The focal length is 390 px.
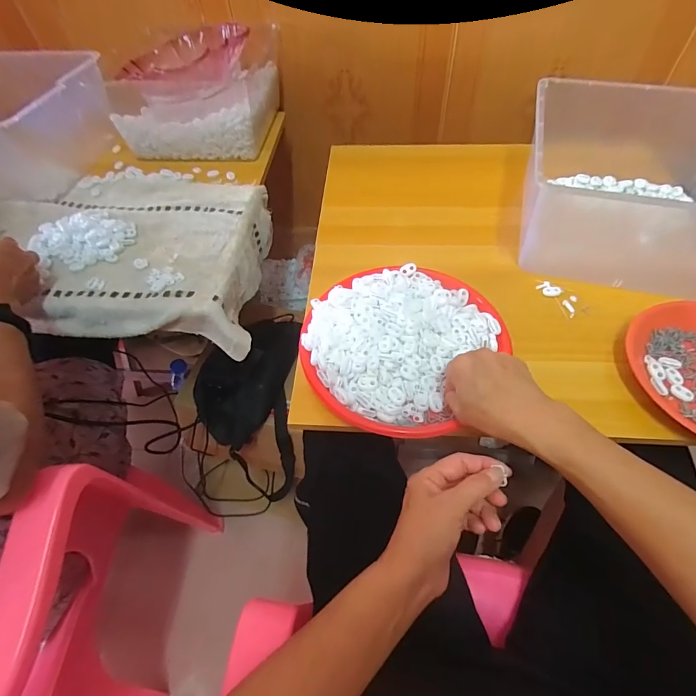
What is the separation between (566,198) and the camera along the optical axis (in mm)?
522

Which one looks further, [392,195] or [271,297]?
[271,297]

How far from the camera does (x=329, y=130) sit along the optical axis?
91.2 cm

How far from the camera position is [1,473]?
0.333 meters

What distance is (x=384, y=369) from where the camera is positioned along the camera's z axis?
43.2cm

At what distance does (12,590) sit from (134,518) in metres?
0.469

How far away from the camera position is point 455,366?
1.236ft

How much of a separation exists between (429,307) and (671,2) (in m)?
0.741

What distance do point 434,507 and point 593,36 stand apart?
906 mm

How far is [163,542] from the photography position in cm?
84.8

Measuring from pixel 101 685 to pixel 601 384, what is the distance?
0.757 metres

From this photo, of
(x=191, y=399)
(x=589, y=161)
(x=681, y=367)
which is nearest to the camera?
(x=681, y=367)

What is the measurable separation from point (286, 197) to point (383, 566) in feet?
3.196

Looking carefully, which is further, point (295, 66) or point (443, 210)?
point (295, 66)

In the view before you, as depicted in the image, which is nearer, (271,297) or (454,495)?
(454,495)

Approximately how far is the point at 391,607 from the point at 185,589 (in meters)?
0.669

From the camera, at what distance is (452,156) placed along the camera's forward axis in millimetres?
693

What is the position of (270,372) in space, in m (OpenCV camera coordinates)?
(-0.143, 0.045, 0.725)

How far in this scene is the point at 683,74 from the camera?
29.97 inches

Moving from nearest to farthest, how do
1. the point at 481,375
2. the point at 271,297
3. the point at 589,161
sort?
1. the point at 481,375
2. the point at 589,161
3. the point at 271,297

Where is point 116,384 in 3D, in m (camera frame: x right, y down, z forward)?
(-0.371, 0.059, 0.626)

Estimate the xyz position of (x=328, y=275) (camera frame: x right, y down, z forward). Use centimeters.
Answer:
(-2.9, -10.6, 56.7)

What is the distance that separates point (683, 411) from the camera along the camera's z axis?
1.389 ft
